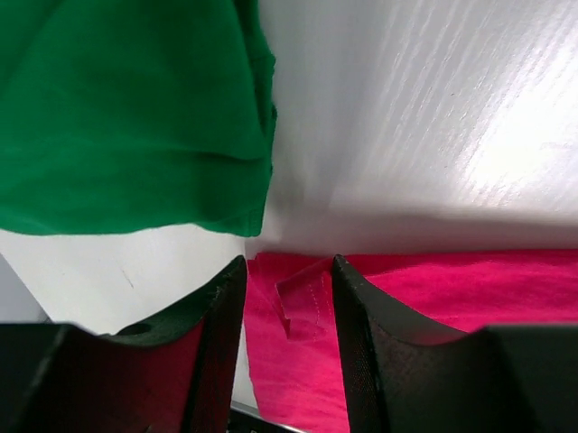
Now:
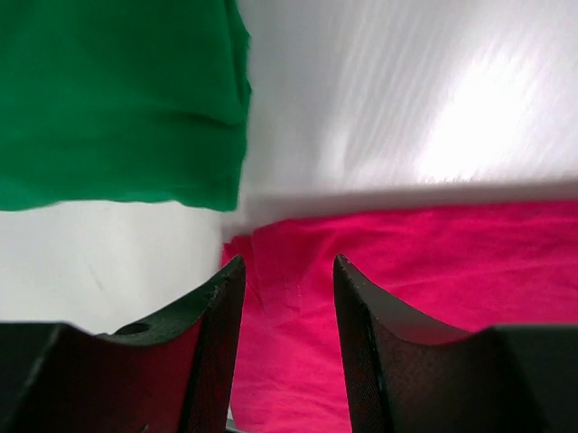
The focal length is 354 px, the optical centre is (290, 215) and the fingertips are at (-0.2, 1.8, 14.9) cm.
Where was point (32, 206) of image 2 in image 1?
[52, 232]
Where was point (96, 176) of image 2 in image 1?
[109, 212]
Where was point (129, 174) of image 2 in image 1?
[144, 211]
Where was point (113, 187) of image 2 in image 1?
[128, 222]
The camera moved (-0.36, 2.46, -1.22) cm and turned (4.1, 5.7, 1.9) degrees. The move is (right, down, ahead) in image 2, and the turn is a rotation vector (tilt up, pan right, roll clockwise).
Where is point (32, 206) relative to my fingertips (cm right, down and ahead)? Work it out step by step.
Match in image 1: (52, 232)
Lens distortion: small
Without the rotation = (52, 232) rotated by (-4.1, -5.7, -1.9) degrees = (-4, 269)
Disparity in y = 269 - 206 = 63 px
Pixels from centre = 269 - 215 = 54 px
Depth = (focal length * move down - pixels from centre * move ahead) / disparity = (354 * 2.46 - 54 * (-1.22)) / 63 = (870.84 - (-65.88)) / 63 = 936.72 / 63 = 14.9 cm
Right of the camera = (x - centre x) * depth / focal length = (32 - 290) * 14.9 / 354 = -10.9 cm
Down from the camera = (y - centre y) * depth / focal length = (206 - 215) * 14.9 / 354 = -0.4 cm
From the fingertips = (right, down, depth) - fingertips = (-10.9, -0.4, 14.9) - (-0.2, 1.8, 14.9) = (-10.7, -2.2, 0.0) cm
Between the fingers? no
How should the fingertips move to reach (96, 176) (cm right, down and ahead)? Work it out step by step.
Match in image 1: (109, 212)
Lens distortion: small
Without the rotation = (109, 212) rotated by (-4.1, -5.7, -1.9) degrees = (62, 245)
Disparity in y = 245 - 176 = 69 px
Pixels from centre = 245 - 215 = 30 px
Depth = (focal length * move down - pixels from centre * move ahead) / disparity = (354 * 2.46 - 30 * (-1.22)) / 69 = (870.84 - (-36.6)) / 69 = 907.44 / 69 = 13.2 cm
Right of the camera = (x - centre x) * depth / focal length = (96 - 290) * 13.2 / 354 = -7.2 cm
Down from the camera = (y - centre y) * depth / focal length = (176 - 215) * 13.2 / 354 = -1.5 cm
From the fingertips = (right, down, depth) - fingertips = (-7.2, -1.5, 13.2) - (-0.2, 1.8, 14.9) = (-7.0, -3.3, -1.7) cm
Between the fingers? no
